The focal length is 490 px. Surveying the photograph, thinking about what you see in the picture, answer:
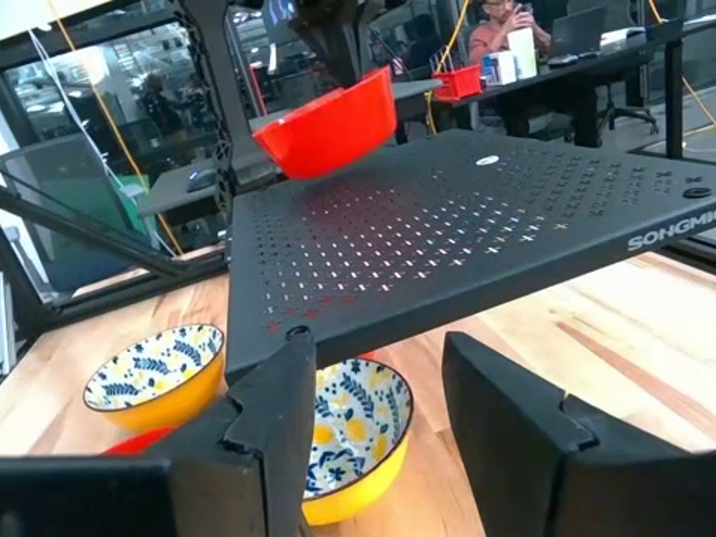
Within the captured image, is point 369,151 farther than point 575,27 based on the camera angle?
No

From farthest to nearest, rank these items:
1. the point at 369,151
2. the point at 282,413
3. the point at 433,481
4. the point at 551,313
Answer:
1. the point at 551,313
2. the point at 369,151
3. the point at 433,481
4. the point at 282,413

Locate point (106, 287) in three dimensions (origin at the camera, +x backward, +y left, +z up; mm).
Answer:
(-788, 421, -31)

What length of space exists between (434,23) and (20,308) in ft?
9.336

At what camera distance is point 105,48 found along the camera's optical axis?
2934mm

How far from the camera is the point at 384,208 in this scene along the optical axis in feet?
0.996

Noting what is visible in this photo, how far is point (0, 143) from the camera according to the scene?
2841 mm

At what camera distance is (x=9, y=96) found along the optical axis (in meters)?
2.944

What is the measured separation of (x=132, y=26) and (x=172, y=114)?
1.884 feet

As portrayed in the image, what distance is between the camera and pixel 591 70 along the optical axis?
2.468m

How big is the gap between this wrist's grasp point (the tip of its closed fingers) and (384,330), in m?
0.073

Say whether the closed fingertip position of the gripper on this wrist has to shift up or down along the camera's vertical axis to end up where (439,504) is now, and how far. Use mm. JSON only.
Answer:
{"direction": "down", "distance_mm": 117}

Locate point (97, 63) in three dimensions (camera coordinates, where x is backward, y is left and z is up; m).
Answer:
(-2.956, 1.644, 1.294)

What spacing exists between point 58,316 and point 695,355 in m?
0.793

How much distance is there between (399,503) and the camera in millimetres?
286

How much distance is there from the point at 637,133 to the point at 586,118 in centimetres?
57.8

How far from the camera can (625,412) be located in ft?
1.003

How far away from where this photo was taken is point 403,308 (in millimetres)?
184

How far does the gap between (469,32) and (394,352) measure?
8.603 ft

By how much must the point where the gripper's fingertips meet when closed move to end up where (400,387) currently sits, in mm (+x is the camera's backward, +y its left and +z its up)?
(-204, -22, -57)

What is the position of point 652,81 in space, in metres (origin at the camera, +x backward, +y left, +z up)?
(-3.100, -1.833, 1.168)

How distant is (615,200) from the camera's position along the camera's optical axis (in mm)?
220

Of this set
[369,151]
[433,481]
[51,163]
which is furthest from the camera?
[51,163]

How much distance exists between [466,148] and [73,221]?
584mm

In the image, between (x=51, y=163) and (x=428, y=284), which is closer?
(x=428, y=284)

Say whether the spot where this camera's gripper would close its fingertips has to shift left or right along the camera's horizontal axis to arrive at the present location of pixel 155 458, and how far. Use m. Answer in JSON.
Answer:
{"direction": "left", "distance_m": 0.020}
